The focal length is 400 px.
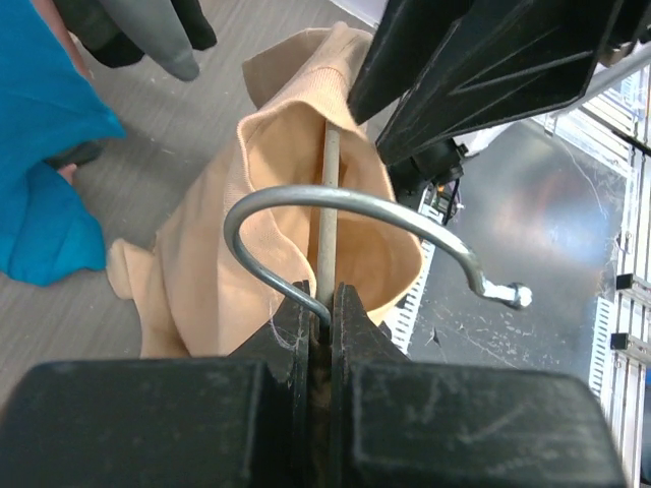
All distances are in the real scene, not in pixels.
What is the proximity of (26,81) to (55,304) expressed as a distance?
0.979ft

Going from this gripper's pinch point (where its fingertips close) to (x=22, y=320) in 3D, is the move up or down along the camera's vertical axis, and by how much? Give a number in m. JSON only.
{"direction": "down", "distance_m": 0.063}

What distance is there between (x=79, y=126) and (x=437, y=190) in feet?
1.664

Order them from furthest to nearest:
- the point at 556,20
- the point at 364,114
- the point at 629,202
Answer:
the point at 629,202
the point at 364,114
the point at 556,20

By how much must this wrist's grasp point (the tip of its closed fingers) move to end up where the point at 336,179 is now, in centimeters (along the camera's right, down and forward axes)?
(0.7, -4.5, 1.7)

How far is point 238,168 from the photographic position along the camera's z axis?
6.90 inches

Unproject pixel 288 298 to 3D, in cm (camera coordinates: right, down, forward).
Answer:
(-1.1, 1.6, 12.2)

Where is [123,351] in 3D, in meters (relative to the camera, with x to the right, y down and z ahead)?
(-0.228, 0.119, 0.445)

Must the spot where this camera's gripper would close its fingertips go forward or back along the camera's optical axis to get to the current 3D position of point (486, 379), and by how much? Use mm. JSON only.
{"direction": "back", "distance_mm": 115}

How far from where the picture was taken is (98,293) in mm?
451

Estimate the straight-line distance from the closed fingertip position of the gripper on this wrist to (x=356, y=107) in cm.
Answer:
8.0

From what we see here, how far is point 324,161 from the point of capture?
169 millimetres

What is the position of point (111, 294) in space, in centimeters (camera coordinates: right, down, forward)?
(-24.6, 5.6, 45.5)

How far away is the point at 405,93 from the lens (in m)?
0.176

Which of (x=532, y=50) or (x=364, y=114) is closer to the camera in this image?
(x=532, y=50)

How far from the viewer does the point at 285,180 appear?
0.196m

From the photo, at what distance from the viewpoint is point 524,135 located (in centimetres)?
74.1

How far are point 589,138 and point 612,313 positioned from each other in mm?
353

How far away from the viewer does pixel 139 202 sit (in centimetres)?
48.9

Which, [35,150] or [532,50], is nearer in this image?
[532,50]

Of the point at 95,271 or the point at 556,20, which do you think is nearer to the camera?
the point at 556,20

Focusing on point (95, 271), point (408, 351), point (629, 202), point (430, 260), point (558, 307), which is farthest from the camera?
point (629, 202)

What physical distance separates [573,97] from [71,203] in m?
0.459

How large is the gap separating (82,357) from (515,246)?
642 mm

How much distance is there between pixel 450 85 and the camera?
0.139m

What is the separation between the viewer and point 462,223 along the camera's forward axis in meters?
0.643

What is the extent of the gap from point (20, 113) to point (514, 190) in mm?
691
